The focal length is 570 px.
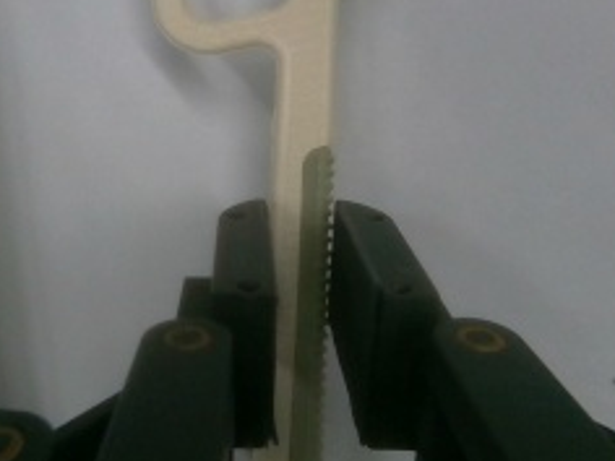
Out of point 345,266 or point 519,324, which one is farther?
point 519,324

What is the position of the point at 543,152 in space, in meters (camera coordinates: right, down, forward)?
(0.052, -0.017, 0.131)

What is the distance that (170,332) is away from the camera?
2.69 inches

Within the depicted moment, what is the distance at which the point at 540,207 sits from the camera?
0.428 feet

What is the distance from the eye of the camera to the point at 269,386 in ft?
0.245

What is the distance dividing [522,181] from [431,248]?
2.5 centimetres

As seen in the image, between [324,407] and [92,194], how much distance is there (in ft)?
0.216

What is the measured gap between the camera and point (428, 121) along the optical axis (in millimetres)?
128

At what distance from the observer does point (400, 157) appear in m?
0.127

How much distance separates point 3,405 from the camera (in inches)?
4.55

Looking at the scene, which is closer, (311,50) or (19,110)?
(311,50)

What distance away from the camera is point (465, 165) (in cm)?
12.9

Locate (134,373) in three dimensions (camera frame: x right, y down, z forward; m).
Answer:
(-0.019, 0.016, 0.061)

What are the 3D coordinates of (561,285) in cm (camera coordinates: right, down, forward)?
(5.5, 1.2, 13.0)

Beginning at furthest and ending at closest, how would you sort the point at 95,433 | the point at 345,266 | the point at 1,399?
the point at 1,399 → the point at 345,266 → the point at 95,433

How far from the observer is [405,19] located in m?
0.128

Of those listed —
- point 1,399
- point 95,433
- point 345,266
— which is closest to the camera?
point 95,433

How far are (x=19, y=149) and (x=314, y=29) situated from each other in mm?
70

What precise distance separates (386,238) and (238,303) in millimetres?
27

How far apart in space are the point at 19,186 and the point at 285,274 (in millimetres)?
66

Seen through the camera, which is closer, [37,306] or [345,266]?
[345,266]

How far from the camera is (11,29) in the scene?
119mm
